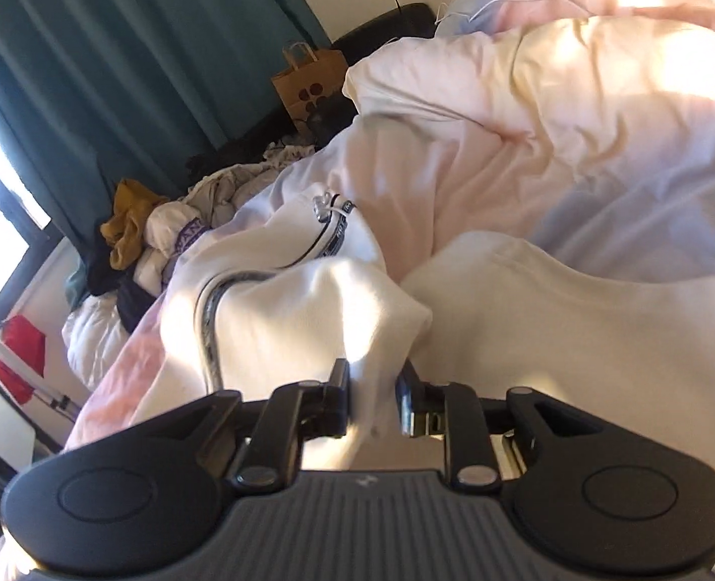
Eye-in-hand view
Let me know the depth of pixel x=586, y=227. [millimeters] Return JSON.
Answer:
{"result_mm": 227}
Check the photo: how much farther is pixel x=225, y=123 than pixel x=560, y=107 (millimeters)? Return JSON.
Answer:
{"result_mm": 1119}
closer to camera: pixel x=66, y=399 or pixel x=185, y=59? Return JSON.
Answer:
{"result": "pixel x=66, y=399"}
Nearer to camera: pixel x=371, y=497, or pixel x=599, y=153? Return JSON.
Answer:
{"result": "pixel x=371, y=497"}
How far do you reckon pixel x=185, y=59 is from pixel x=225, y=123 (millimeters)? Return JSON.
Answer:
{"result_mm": 344}
